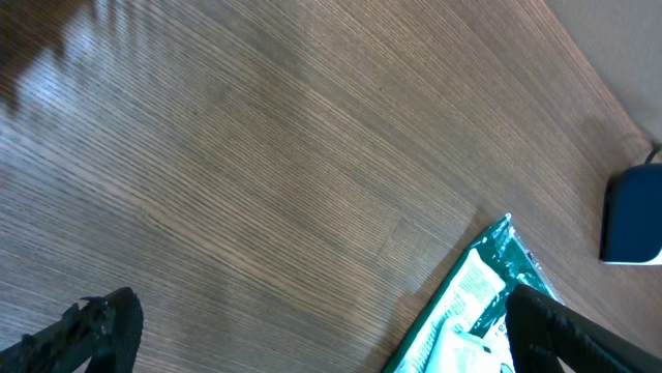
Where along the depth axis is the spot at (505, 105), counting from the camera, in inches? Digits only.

12.8

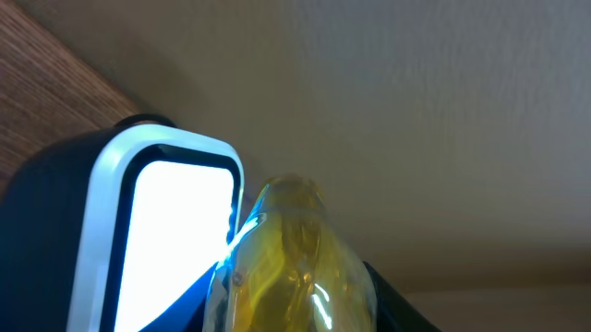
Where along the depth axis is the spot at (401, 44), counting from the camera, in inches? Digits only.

6.9

